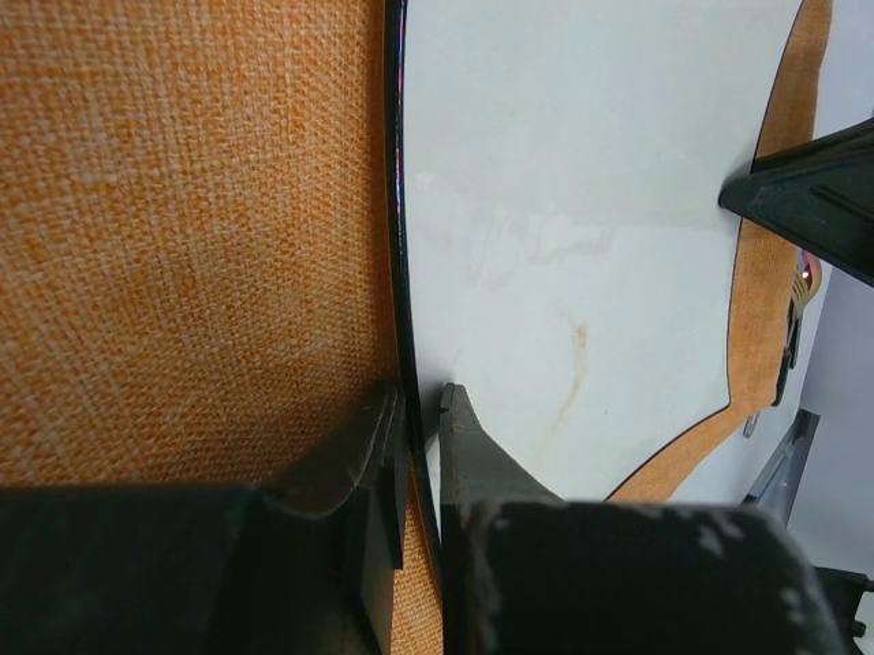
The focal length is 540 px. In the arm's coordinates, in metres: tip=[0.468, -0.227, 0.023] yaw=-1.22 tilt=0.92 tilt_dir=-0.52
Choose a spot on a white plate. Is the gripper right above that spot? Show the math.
White plate: at (578, 130)
Spot straight below the gripper: (426, 390)
Gap right in the picture ≈ 0.057 m
Gap up in the picture ≈ 0.070 m
Picture right, in the arm's axes = (cos(yaw), sin(yaw)) = (cos(-1.22), sin(-1.22)) = (0.344, -0.939)
Picture up, in the arm's axes = (-sin(yaw), cos(yaw)) = (0.939, 0.344)
Move = gap right · picture right + gap up · picture up = 0.057 · (0.344, -0.939) + 0.070 · (0.939, 0.344) = (0.085, -0.029) m
Goal = tip + move = (0.468, -0.227) + (0.085, -0.029) = (0.553, -0.256) m
Distance to move = √(0.085² + (-0.029)²) = 0.090 m
Lined up (within 0.02 m)? 0.090 ≥ 0.02, so no
